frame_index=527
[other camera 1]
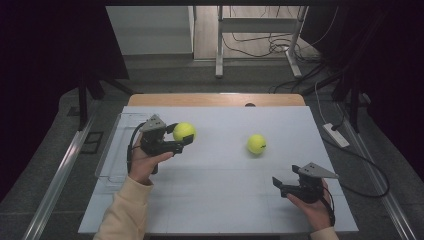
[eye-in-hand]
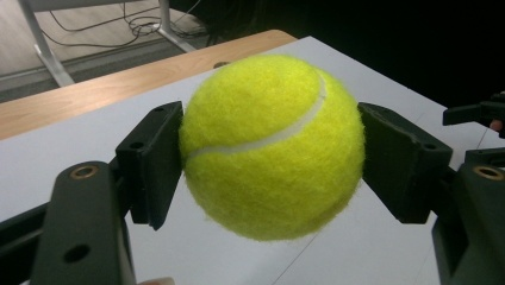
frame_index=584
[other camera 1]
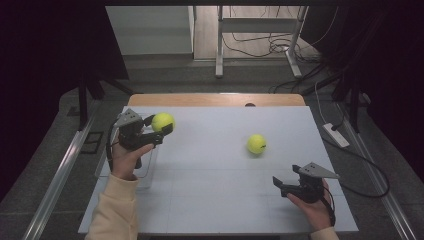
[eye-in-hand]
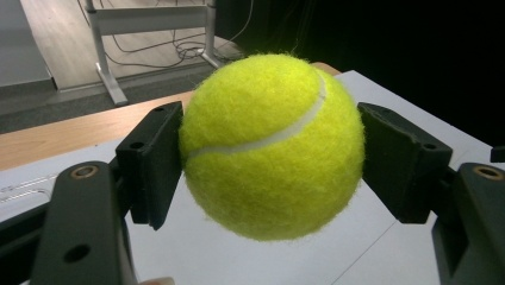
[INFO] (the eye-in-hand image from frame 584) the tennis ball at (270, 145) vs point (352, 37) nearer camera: The tennis ball at (270, 145).
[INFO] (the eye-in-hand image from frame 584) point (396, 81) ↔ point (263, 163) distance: 53.9 inches.
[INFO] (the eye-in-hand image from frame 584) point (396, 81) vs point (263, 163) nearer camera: Point (263, 163).
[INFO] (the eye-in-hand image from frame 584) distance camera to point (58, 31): 83.4 inches.
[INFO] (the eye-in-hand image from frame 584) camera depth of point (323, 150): 3.1 inches.
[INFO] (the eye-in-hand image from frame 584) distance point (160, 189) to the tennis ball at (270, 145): 1.5 inches.
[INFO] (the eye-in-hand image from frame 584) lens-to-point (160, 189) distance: 3.3 inches.
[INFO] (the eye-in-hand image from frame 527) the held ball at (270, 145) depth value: 3.1 inches.
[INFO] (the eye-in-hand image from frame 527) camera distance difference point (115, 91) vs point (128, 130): 3.3 inches.
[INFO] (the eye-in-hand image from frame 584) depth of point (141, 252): 9.6 inches.
